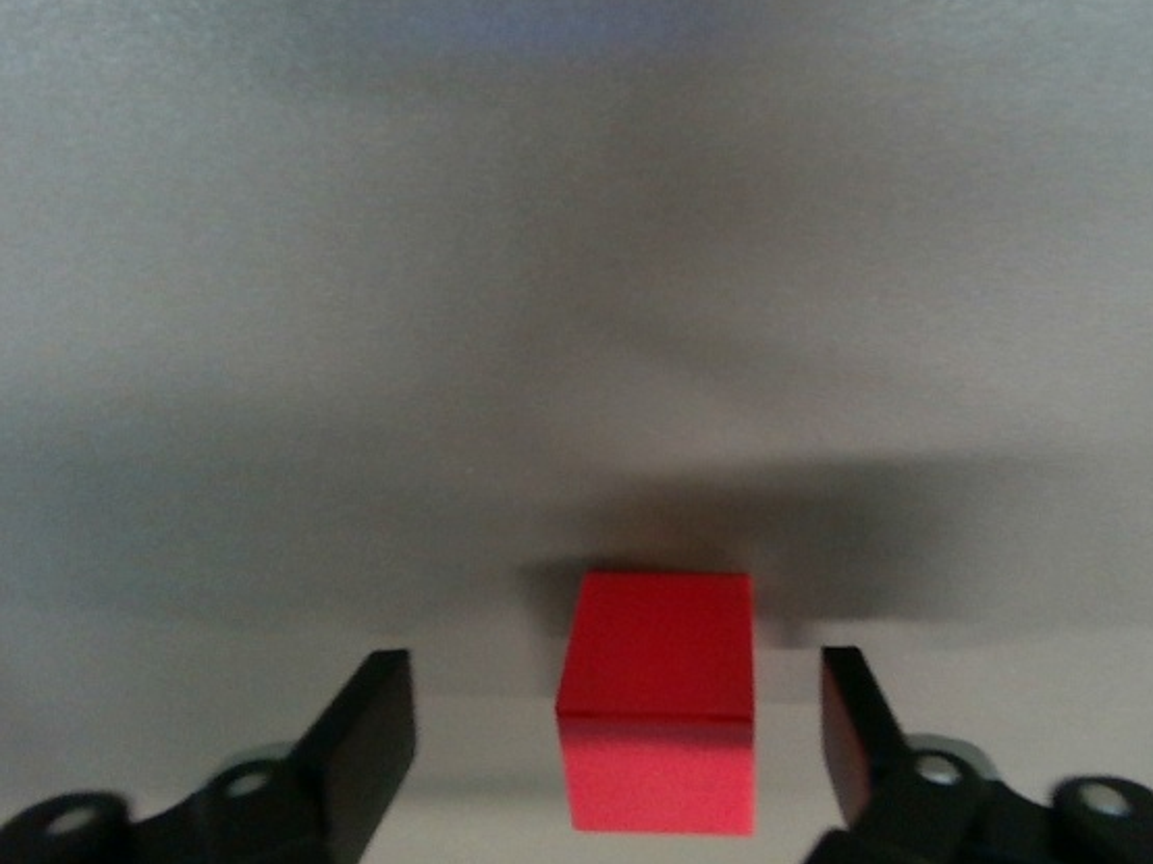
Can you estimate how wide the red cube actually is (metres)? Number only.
0.033
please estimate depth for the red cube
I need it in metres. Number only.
0.144
